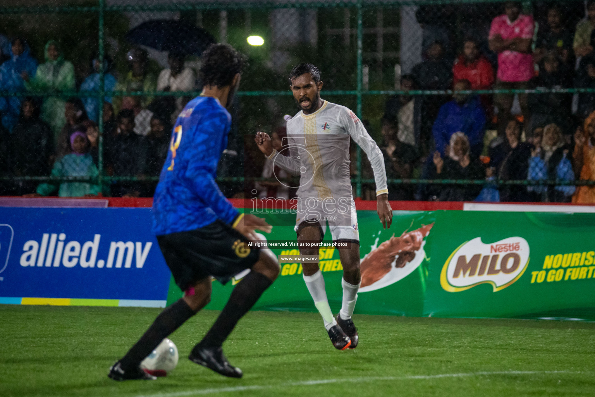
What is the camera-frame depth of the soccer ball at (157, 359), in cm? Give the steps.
Edge pixels: (173, 342), (145, 371)
Real size parallel to the image plane ≈ 25.7 cm
Apparent size = √((173 − 145)² + (371 − 342)²) = 40 px
Focal length ≈ 1430 px
Depth = focal length × real size ÷ apparent size = 1430 × 25.7 ÷ 40 = 918.8 cm
